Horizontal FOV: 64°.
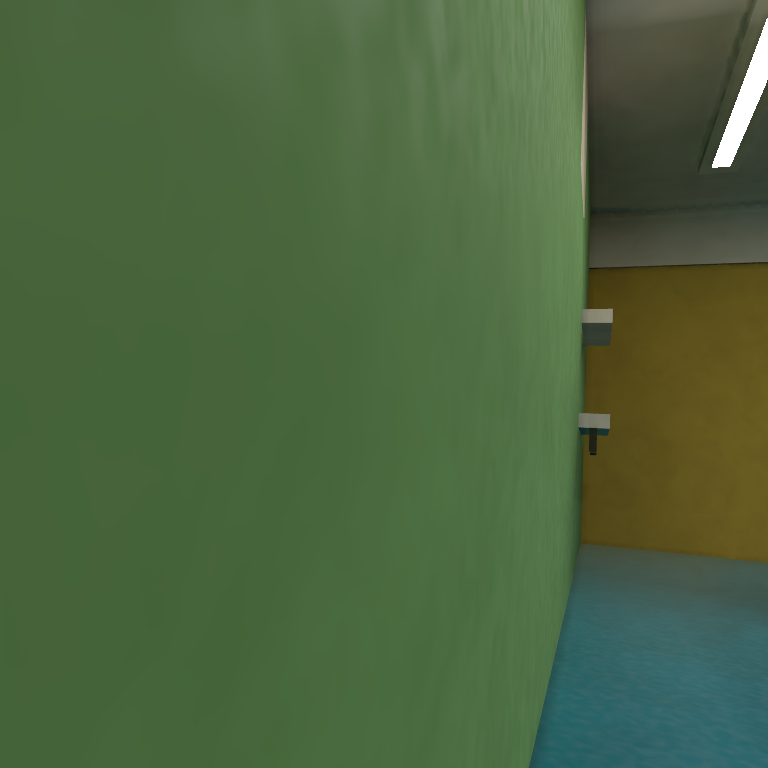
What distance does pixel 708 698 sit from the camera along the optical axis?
235.5cm

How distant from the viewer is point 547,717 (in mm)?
2065

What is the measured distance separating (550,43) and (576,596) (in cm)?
346.0

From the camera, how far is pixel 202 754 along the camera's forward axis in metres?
0.264

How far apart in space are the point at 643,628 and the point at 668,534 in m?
4.100

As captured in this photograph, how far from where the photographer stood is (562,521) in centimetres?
311.2

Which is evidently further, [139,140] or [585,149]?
[585,149]

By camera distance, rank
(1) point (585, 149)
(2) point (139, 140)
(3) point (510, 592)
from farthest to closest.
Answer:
(1) point (585, 149)
(3) point (510, 592)
(2) point (139, 140)

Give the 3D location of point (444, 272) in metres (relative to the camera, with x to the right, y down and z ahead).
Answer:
(0.063, -0.116, 0.646)

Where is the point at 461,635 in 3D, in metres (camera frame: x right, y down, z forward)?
(0.098, 0.317, 0.780)

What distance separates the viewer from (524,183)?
1.273 m

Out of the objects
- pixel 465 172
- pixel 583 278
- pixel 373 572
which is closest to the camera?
pixel 373 572

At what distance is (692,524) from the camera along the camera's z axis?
6974mm

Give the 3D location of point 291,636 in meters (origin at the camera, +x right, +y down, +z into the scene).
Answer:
(-0.051, 0.138, 0.339)

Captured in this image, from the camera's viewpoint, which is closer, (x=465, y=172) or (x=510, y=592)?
(x=465, y=172)

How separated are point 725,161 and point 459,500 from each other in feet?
21.828

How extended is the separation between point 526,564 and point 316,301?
1.307m

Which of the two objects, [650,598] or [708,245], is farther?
[708,245]

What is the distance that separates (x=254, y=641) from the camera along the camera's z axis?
30.2cm

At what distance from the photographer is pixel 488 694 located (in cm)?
99.8

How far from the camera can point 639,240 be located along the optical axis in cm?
753.5

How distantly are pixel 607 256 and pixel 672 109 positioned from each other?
233.9cm

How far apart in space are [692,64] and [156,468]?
583.7 centimetres
